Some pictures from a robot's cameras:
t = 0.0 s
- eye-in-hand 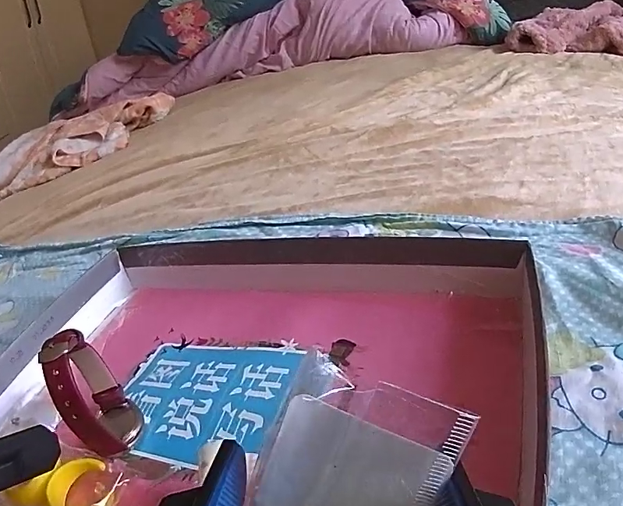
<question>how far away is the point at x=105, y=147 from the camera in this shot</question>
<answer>93.4 centimetres</answer>
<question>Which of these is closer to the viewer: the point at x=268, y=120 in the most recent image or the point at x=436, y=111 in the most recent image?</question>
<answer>The point at x=436, y=111 in the most recent image</answer>
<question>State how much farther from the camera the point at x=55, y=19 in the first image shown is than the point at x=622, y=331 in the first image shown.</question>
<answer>207.4 centimetres</answer>
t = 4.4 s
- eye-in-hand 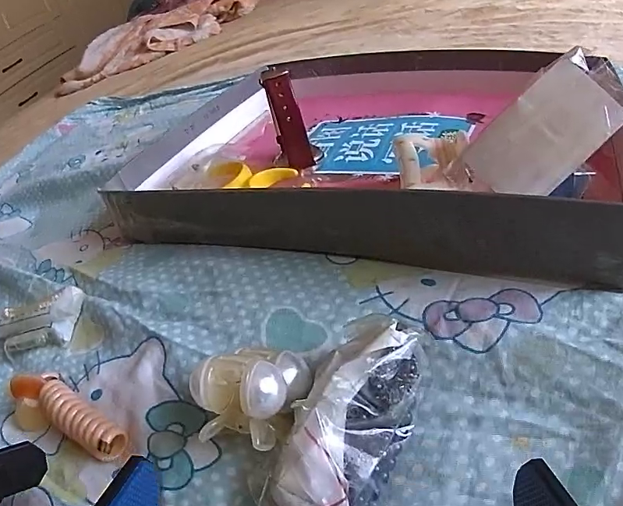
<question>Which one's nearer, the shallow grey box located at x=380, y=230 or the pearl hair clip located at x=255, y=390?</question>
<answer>The pearl hair clip</answer>
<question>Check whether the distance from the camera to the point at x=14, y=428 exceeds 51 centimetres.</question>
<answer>No</answer>
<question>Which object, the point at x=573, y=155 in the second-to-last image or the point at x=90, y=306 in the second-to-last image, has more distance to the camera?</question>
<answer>The point at x=573, y=155 in the second-to-last image</answer>
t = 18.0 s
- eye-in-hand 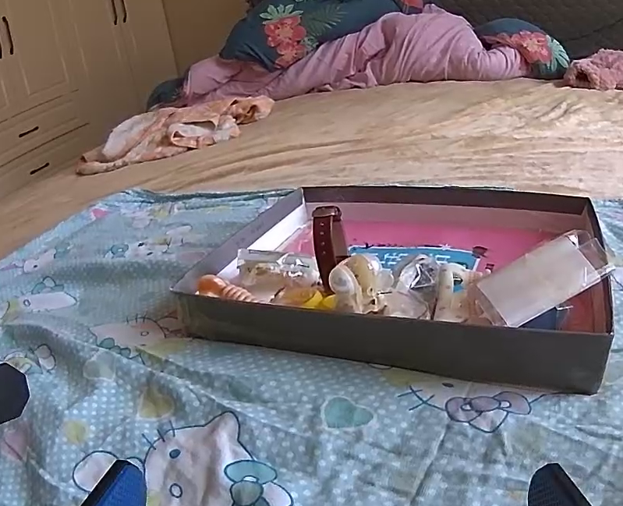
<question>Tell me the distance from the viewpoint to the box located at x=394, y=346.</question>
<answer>27.9 centimetres</answer>
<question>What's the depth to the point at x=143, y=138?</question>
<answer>117.7 centimetres</answer>
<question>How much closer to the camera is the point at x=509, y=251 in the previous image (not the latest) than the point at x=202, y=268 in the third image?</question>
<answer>20.2 centimetres</answer>
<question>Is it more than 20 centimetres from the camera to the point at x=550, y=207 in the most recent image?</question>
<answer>Yes</answer>
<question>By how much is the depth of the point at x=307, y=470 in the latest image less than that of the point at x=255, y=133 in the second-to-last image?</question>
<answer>15.8 centimetres</answer>
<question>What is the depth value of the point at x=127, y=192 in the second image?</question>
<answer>26.9 centimetres</answer>
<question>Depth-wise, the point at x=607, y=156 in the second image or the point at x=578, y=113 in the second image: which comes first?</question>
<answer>The point at x=578, y=113 in the second image</answer>
